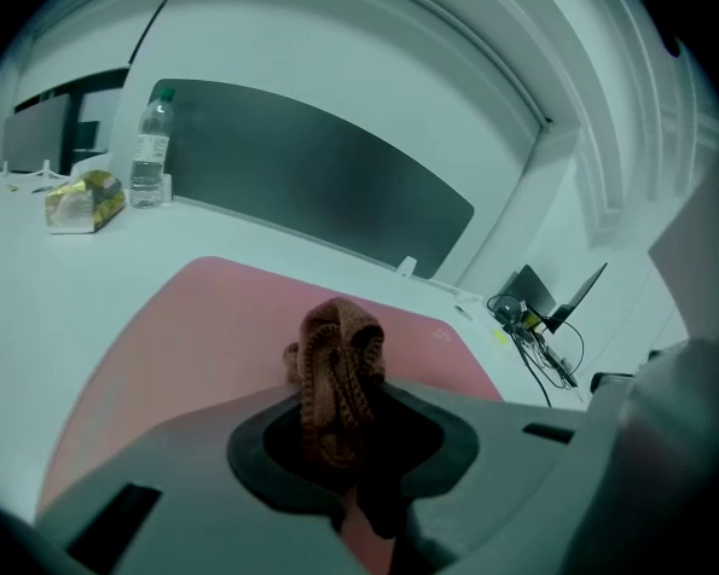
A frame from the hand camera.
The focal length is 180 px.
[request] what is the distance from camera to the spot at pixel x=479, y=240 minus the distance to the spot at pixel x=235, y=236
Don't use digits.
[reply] Fifty-six centimetres.
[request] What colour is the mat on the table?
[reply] The mat is pink.
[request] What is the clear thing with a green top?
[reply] A plastic bottle
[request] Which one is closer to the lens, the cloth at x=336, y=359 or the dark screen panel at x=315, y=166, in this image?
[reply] The cloth.
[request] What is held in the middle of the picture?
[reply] It is a brown knitted cloth.
